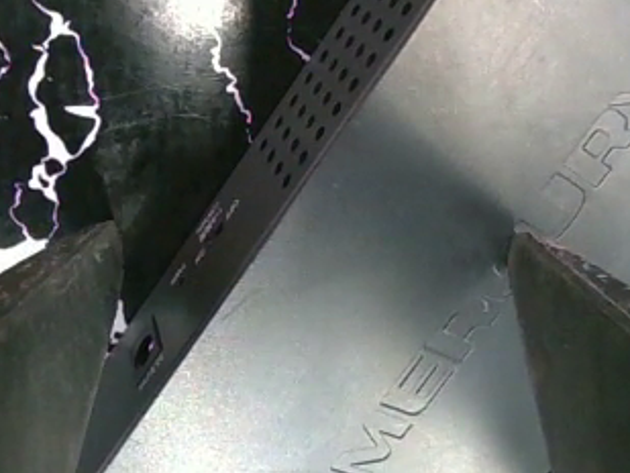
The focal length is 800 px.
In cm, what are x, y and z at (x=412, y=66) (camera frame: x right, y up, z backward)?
(1.6, 2.7, -12.5)

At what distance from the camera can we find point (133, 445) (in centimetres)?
14.7

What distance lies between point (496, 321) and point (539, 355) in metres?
0.03

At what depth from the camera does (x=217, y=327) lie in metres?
0.14

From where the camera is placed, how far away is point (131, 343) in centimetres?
16.0

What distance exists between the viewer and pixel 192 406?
0.15 meters

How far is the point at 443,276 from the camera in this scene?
0.15 metres

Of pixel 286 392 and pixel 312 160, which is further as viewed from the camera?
pixel 286 392

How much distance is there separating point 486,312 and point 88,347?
7.5 centimetres

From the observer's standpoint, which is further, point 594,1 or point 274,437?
point 274,437

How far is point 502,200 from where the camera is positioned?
14.6 cm

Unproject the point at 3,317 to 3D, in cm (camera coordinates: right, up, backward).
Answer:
(-3.8, -1.0, -9.8)

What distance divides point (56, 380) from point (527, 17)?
0.09m

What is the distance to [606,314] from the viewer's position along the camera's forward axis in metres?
0.10

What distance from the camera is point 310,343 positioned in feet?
0.48

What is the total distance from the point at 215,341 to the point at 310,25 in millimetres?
59

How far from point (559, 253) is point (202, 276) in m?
0.06

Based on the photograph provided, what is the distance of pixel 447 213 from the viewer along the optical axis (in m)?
0.14

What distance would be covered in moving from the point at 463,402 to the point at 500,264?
3.4cm

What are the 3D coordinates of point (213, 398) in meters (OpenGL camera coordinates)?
(-0.018, -0.029, -0.147)
